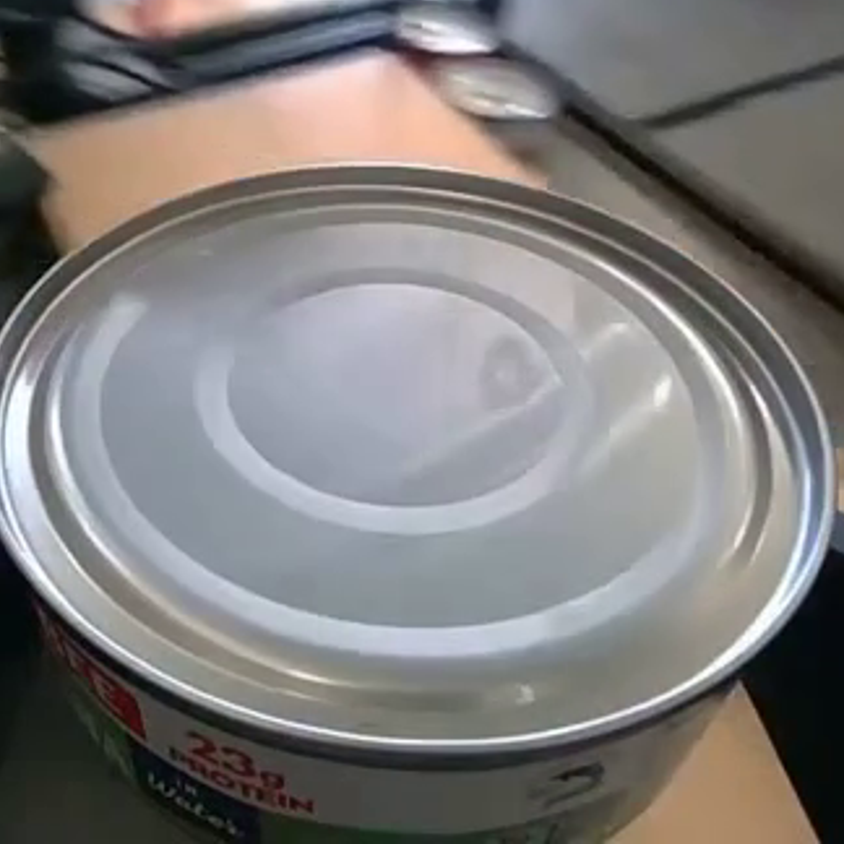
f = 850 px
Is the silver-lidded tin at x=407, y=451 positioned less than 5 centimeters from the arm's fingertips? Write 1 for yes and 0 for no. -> 1
